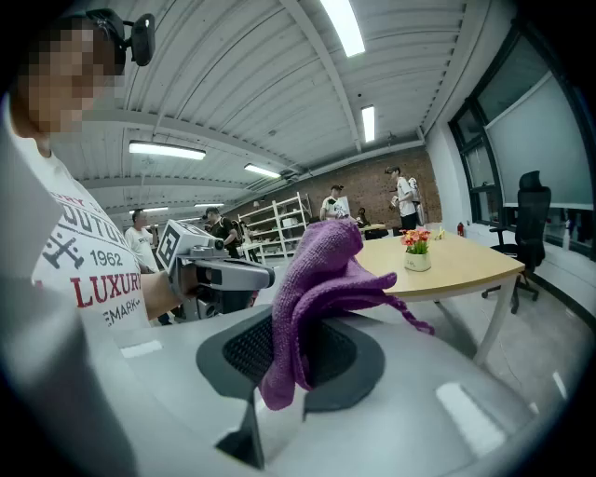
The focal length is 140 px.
Query: Now find how far the point at (164, 198) is from the point at (308, 193). Measure in metres.
Result: About 5.14 m
Query: Estimate the camera's range to the point at (308, 193). Measure in metres.
Result: About 4.78 m
Query: Camera-to-point at (334, 159) range? Measure in metres.
Result: About 4.11 m
Query: Please tell me the depth of the point at (316, 117) as seen from the camera. Measure in metres.
Result: About 2.16 m
